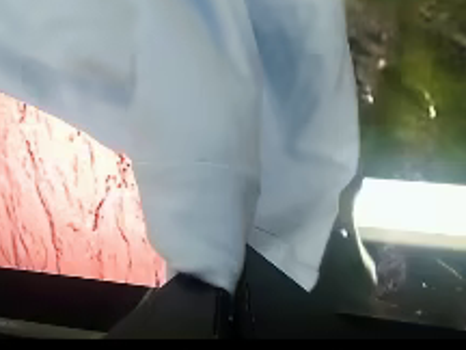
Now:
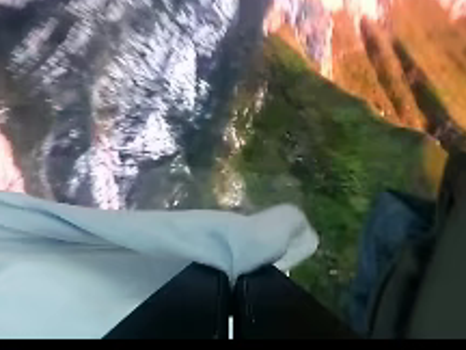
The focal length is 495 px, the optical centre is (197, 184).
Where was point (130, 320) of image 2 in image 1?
on the gripper
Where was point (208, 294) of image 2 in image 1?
on the gripper
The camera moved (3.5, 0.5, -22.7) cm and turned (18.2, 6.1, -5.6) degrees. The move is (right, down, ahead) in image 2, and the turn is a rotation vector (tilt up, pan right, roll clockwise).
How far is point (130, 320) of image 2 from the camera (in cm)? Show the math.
Same point in image 1: it moves with the camera, so can't triangulate
Depth by eye: about 10.7 cm
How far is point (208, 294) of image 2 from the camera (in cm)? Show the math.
Same point in image 1: it moves with the camera, so can't triangulate
Depth by eye: about 12.2 cm
